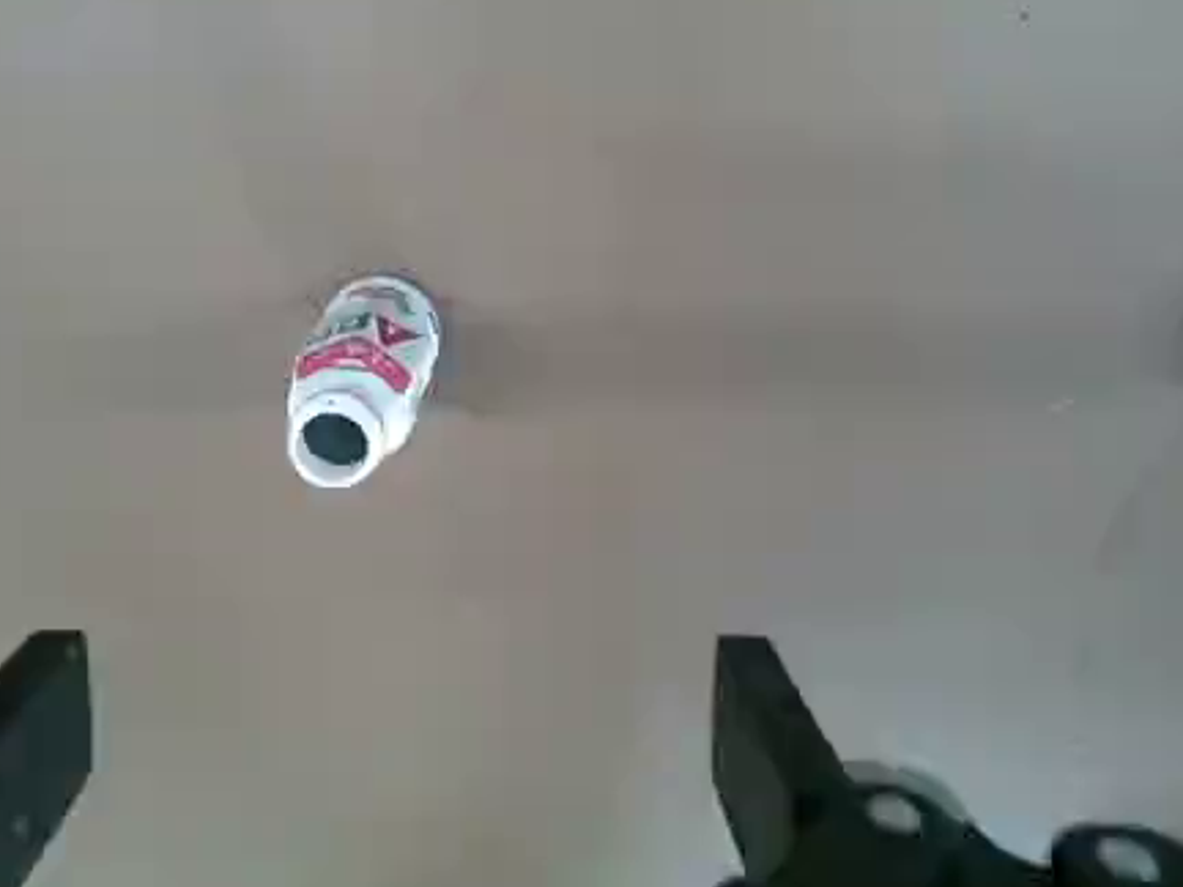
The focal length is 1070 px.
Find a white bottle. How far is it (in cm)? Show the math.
Pixel: (360, 379)
Endpoints: (296, 360), (419, 404)
Span in the image = √((419 - 296)² + (404 - 360)²) = 131 px
True span ≈ 6.0 cm
Depth = focal length × true span / span in the image = 1070 × 6.0 / 131 = 49.0 cm
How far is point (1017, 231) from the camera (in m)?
0.597
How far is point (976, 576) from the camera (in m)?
0.644
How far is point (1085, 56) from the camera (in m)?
0.574
